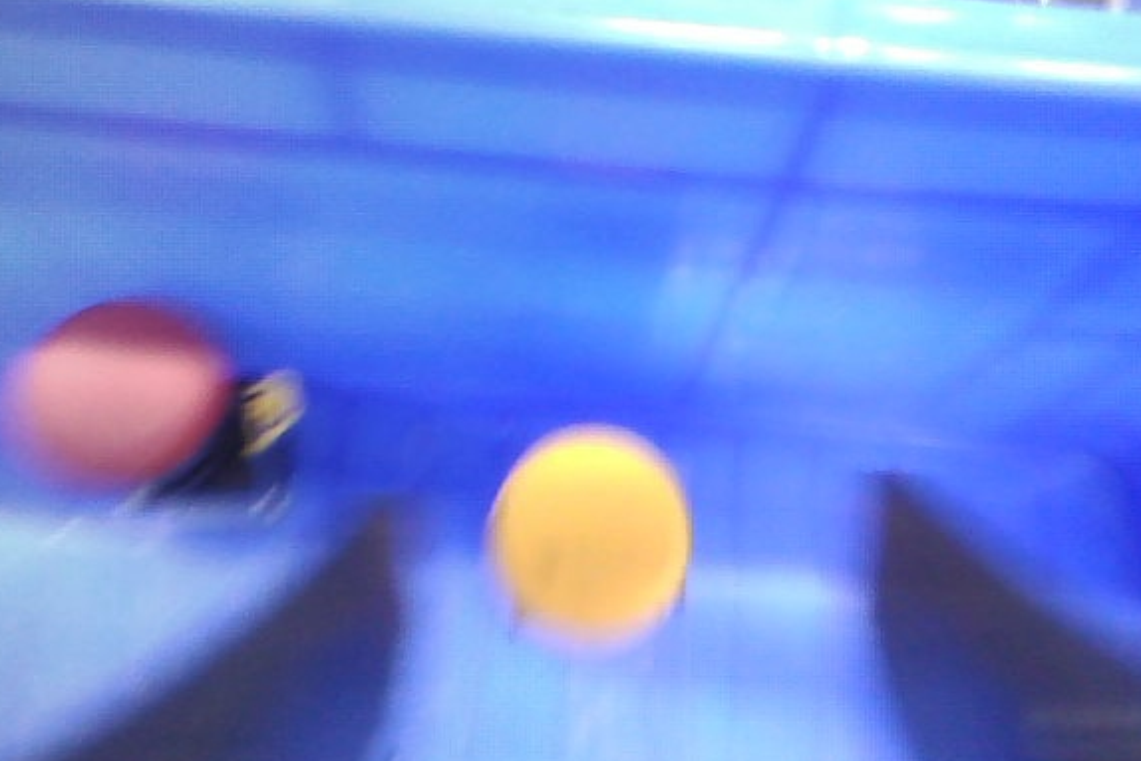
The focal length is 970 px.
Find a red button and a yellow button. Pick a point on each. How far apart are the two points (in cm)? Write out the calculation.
Red button: at (116, 396), depth ≈ 18.7 cm
Yellow button: at (587, 533), depth ≈ 18.4 cm
Offset in the image plane ≈ 9.3 cm
Depth offset = 18.7 - 18.4 = 0.3 cm
Distance = √(offset in the image plane² + depth offset²) = √(9.3² + 0.3²) = 9.3 cm
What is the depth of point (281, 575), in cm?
24.4
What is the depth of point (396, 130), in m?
0.15
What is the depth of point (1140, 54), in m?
0.14
